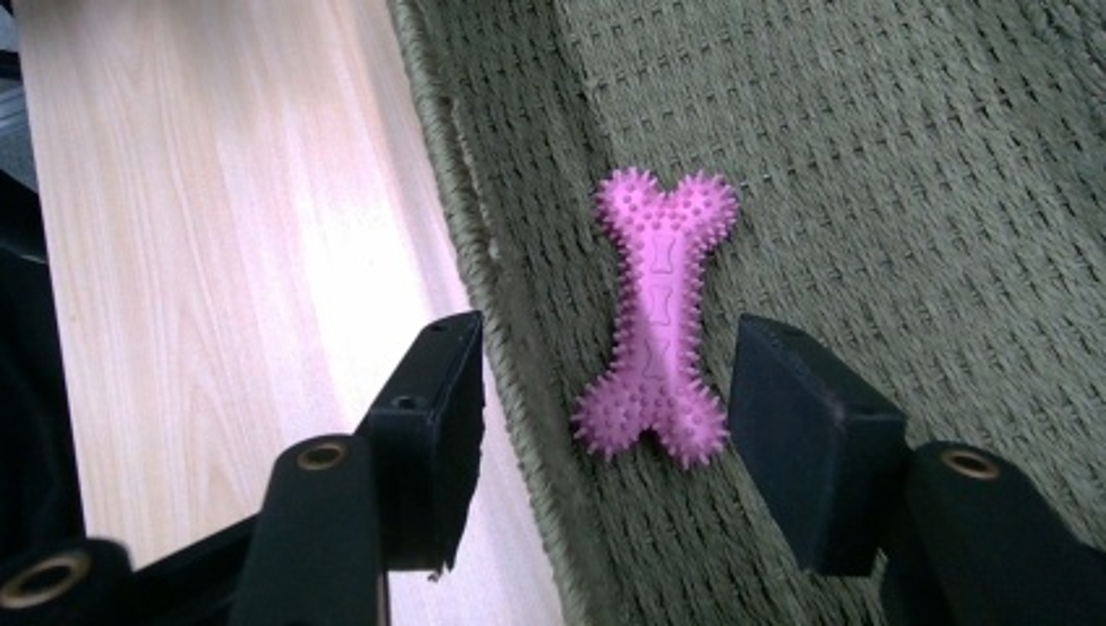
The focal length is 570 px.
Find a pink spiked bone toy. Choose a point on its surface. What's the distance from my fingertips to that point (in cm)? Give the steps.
Where the fingertips would meet: pixel (597, 345), depth ≈ 11.2 cm
Pink spiked bone toy: pixel (666, 228), depth ≈ 22.2 cm
Forward = object depth − fingertip depth = 22.2 − 11.2 = 11.0 cm
Right of the fingertips ≈ 3.6 cm
Down from the fingertips ≈ -4.0 cm
Distance = √(forward² + right² + down²) = √(11.0² + 3.6² + (-4.0)²) = 12.2 cm
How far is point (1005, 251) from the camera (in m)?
0.229
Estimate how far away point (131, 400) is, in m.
0.279
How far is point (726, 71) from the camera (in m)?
0.263
